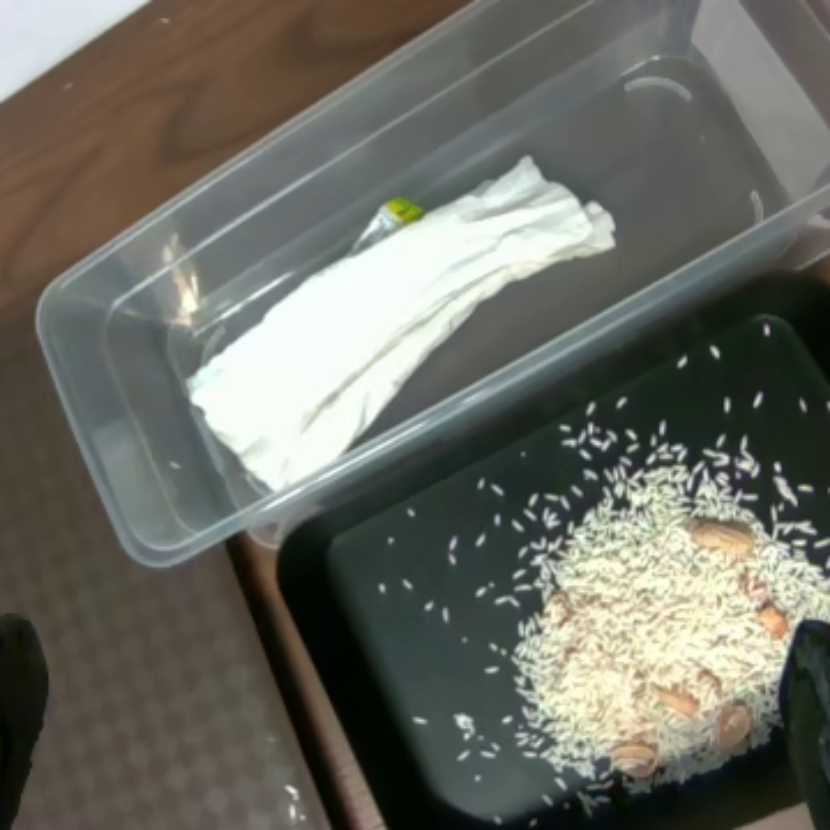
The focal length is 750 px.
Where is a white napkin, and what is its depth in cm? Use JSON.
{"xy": [289, 393], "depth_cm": 34.9}
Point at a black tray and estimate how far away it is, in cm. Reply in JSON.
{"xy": [402, 660], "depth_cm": 36.4}
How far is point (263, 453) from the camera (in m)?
0.358
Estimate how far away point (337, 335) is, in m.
0.343
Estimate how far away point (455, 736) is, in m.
0.354
